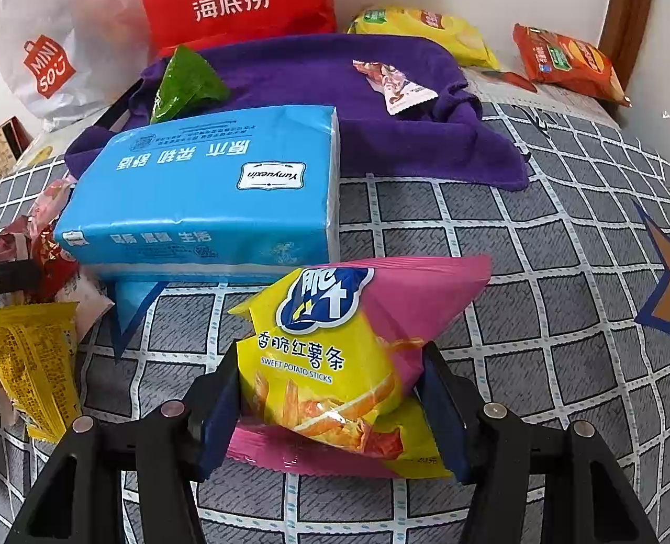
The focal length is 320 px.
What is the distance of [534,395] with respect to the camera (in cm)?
12.4

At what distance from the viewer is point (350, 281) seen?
0.301 feet

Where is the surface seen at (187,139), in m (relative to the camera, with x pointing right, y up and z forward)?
(-0.074, 0.066, 0.141)

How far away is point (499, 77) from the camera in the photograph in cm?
29.6

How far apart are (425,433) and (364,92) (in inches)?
10.55

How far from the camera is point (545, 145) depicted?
0.215 metres

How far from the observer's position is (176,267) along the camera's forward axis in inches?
5.81

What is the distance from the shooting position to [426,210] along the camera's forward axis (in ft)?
0.606

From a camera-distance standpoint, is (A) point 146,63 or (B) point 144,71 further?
(A) point 146,63

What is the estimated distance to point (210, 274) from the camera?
0.153 m

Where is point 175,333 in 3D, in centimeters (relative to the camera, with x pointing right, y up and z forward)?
(-8.2, -3.2, 15.0)

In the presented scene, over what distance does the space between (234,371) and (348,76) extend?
28.9 centimetres

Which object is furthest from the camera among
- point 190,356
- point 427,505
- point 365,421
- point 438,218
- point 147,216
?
point 438,218

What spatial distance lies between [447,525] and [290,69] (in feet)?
1.261

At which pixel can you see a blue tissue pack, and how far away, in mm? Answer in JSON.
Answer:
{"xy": [202, 191], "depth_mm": 124}

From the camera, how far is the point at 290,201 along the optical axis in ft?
0.393

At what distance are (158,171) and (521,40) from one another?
1.543 feet

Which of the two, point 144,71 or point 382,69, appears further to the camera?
point 144,71
